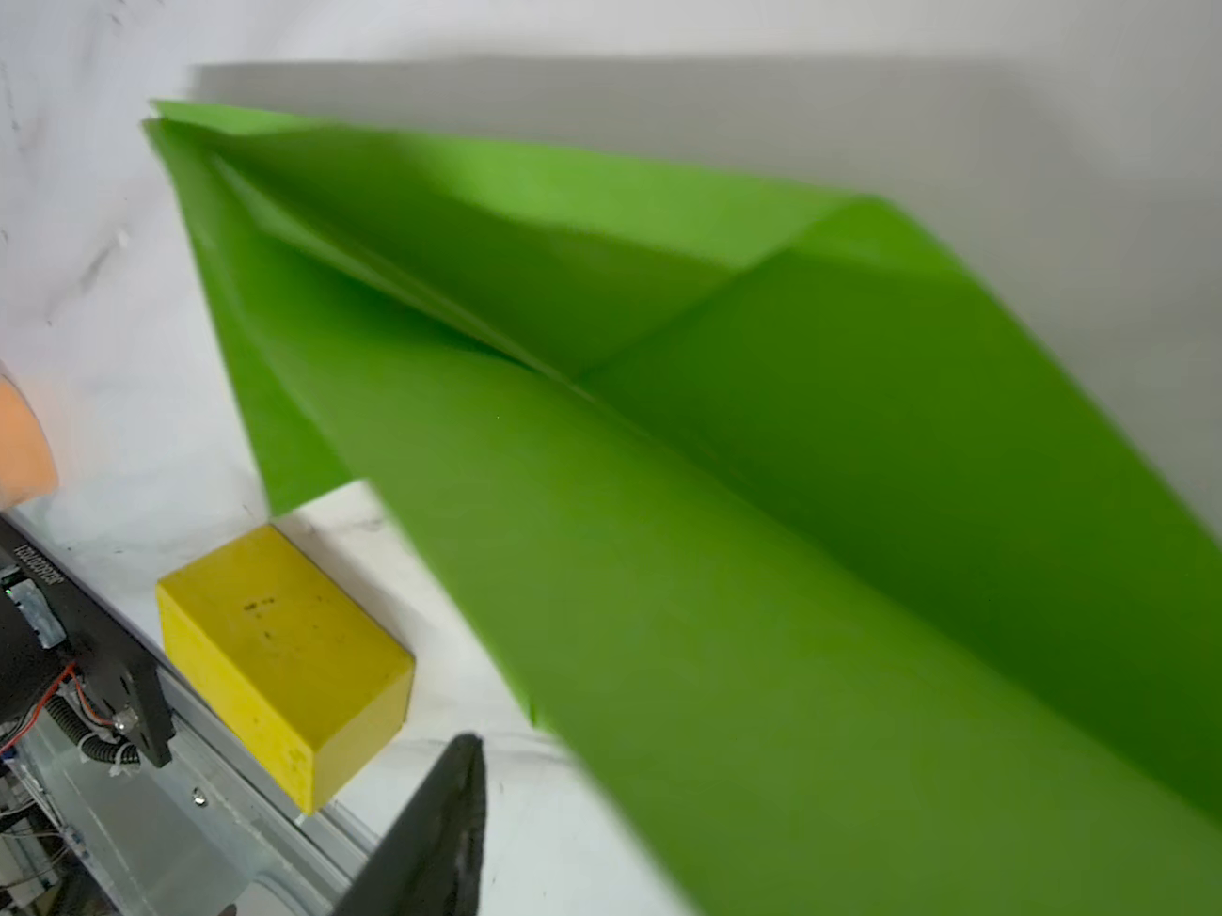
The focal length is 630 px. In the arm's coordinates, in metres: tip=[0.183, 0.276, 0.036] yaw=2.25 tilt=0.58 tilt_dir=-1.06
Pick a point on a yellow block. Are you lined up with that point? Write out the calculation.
Yellow block: pixel (283, 650)
Going straight down, the gripper lands at: (673, 681)
Offset right in the image ≈ -0.093 m
Offset up in the image ≈ -0.021 m, after correcting for the viewing angle (in raw pixels, the point is above the landing spot)
Image right, in the arm's axes = (cos(yaw), sin(yaw)) = (cos(2.25), sin(2.25)) = (-0.628, 0.778)
Image up, in the arm's axes = (-sin(yaw), cos(yaw)) = (-0.778, -0.628)
Move = offset right × image right + offset up × image up = -0.093 × (-0.628, 0.778) + (-0.021) × (-0.778, -0.628) = (0.075, -0.059) m
New position = tip + move = (0.183, 0.276) + (0.075, -0.059) = (0.258, 0.217) m
Distance to move = √(0.075² + (-0.059)²) = 0.095 m
Lined up (within 0.02 m)? 0.095 ≥ 0.02, so no
